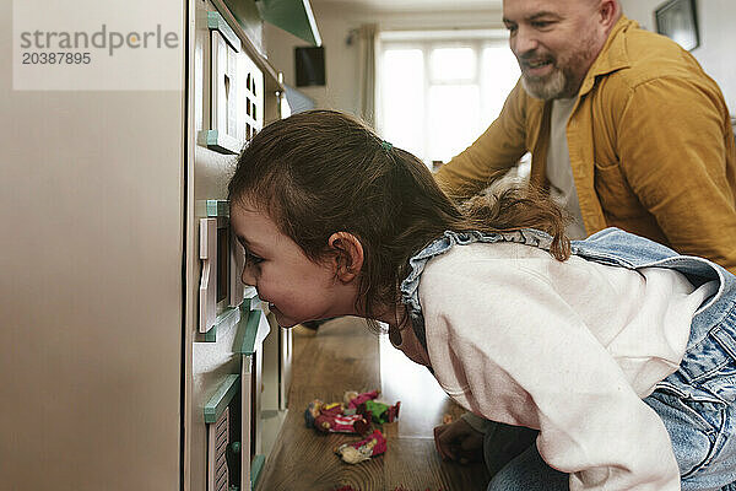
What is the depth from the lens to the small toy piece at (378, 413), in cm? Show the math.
Edges: (356, 409), (399, 413)
Real size across the line of sight ≈ 9.7 cm
Apparent size = √((399 − 356)² + (413 − 409)²) = 43 px
Focal length ≈ 660 px
Distance from the camera = focal length × real size ÷ apparent size = 660 × 9.7 ÷ 43 = 148.9 cm
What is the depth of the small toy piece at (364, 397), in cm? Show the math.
Edges: (343, 399), (379, 397)
Real size across the line of sight ≈ 8.9 cm
Apparent size = √((379 − 343)² + (399 − 397)²) = 36 px
Distance from the camera = focal length × real size ÷ apparent size = 660 × 8.9 ÷ 36 = 163.2 cm
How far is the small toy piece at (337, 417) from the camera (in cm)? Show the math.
Edges: (304, 416), (368, 422)
Real size across the line of sight ≈ 14.0 cm
Apparent size = √((368 − 304)² + (422 − 416)²) = 64 px
Distance from the camera = focal length × real size ÷ apparent size = 660 × 14.0 ÷ 64 = 144.4 cm
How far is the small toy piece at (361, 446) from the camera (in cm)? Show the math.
Edges: (340, 459), (386, 439)
Real size across the line of sight ≈ 9.8 cm
Apparent size = √((386 − 340)² + (459 − 439)²) = 50 px
Distance from the camera = focal length × real size ÷ apparent size = 660 × 9.8 ÷ 50 = 129.4 cm
